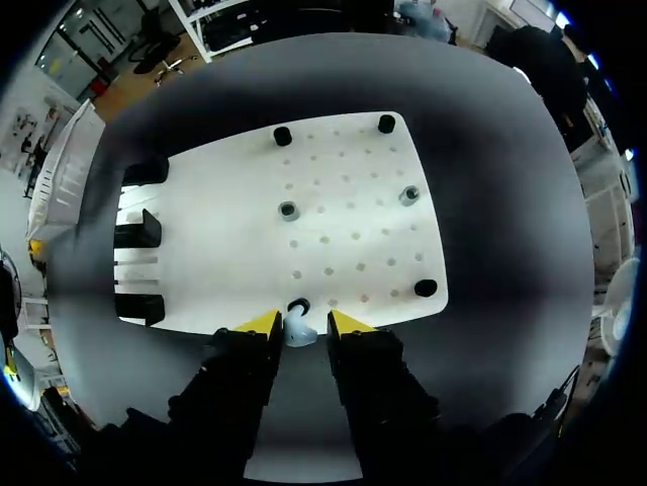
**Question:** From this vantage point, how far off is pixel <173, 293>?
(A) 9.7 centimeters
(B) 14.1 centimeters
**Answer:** (B)

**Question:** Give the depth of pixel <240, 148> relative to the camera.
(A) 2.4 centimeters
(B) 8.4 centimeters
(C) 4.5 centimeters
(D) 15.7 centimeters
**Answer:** (D)

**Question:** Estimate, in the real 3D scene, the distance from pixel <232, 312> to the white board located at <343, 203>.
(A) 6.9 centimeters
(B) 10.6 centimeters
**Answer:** (B)

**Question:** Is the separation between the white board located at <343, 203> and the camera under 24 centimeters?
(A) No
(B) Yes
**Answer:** (B)

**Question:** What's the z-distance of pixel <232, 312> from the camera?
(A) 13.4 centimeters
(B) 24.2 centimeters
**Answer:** (A)

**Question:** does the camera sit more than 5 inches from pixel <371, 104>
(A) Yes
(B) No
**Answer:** (A)

